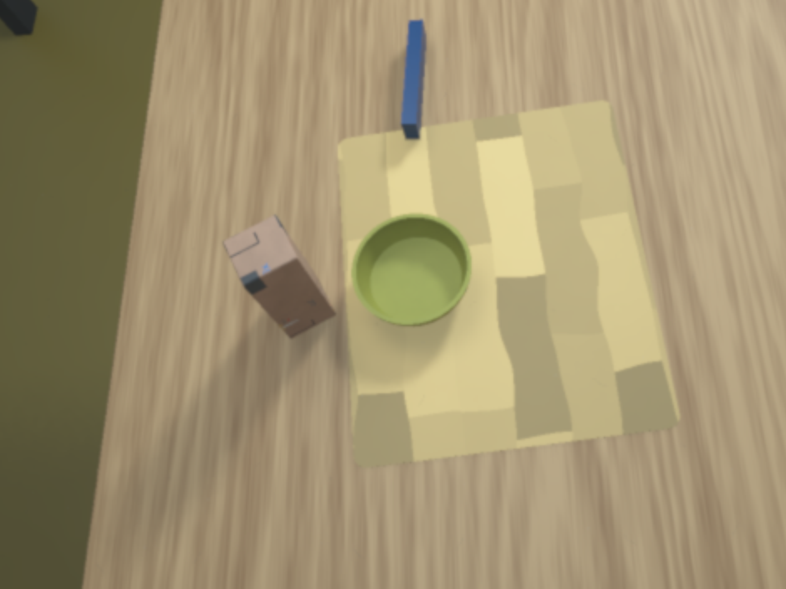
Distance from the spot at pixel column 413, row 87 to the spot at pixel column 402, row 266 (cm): 16.2
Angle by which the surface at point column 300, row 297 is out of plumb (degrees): 0
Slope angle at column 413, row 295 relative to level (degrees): 0
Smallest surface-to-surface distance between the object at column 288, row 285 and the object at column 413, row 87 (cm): 14.5
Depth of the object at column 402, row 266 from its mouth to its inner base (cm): 2.2
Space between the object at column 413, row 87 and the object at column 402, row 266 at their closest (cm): 8.8
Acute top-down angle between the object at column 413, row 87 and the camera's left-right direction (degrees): 86
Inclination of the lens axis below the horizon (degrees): 65
